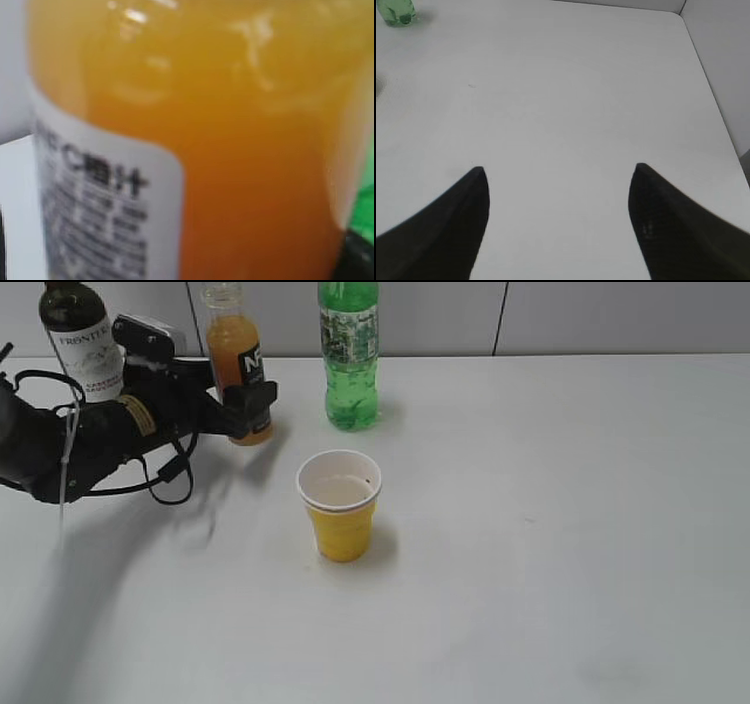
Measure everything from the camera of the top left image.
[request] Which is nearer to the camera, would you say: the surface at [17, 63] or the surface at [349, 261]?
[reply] Should be the surface at [349, 261].
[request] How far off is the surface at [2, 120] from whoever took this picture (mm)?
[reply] Approximately 233 mm.
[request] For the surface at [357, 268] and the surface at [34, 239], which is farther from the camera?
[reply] It's the surface at [34, 239].
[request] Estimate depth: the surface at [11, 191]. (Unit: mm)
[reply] It's about 195 mm away.
